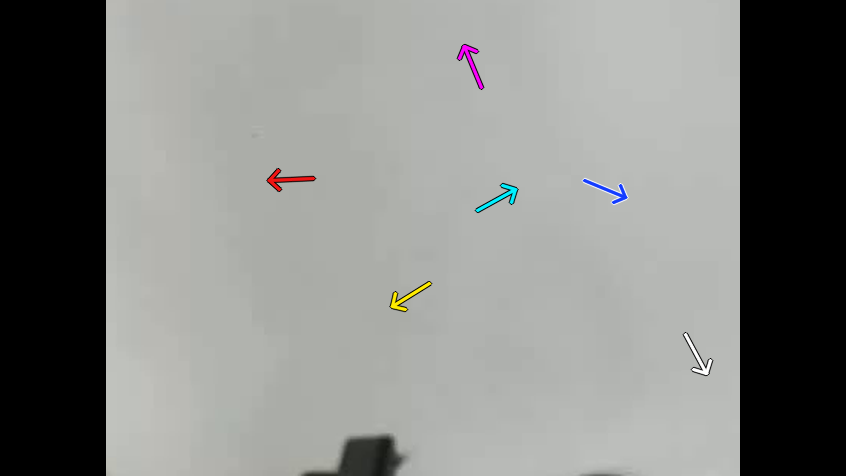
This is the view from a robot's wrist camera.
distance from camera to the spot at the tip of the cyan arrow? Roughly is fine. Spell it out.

Fifty-one centimetres

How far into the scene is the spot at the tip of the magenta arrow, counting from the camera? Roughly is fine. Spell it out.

Forty-eight centimetres

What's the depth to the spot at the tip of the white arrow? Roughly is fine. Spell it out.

Fifty-four centimetres

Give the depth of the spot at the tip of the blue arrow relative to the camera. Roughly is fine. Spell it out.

Fifty-one centimetres

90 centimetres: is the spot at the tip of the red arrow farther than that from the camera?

No

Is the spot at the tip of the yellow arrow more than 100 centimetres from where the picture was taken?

No

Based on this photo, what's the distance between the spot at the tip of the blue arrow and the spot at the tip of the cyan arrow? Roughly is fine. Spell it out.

Five centimetres

